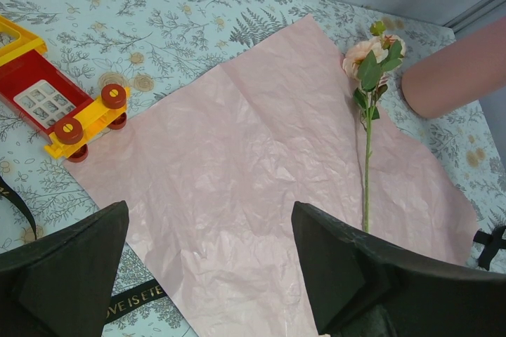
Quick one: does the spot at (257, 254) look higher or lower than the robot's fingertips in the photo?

Lower.

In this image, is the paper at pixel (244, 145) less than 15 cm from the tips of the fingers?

No.

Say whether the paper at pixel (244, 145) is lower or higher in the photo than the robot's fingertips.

Higher.

